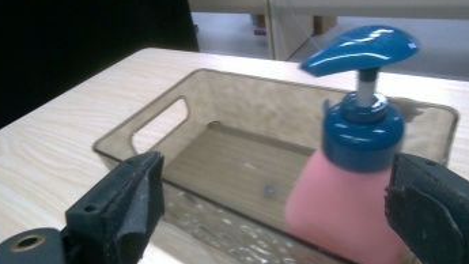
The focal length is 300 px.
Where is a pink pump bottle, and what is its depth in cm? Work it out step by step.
Pixel: (335, 207)
Opposite edges: (346, 257), (355, 28)
Size in pixels = √((355 − 346)² + (257 − 28)²) = 229 px
Physical size ≈ 10.7 cm
Distance = focal length × physical size ÷ size in pixels = 300 × 10.7 ÷ 229 = 14.0 cm
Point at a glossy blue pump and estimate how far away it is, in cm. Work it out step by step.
Pixel: (362, 135)
Opposite edges: (341, 166), (365, 28)
Size in pixels = √((365 − 341)² + (166 − 28)²) = 140 px
Physical size ≈ 6.0 cm
Distance = focal length × physical size ÷ size in pixels = 300 × 6.0 ÷ 140 = 12.9 cm
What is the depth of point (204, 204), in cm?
19.5
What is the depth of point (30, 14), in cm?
87.1
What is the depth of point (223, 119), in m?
0.381
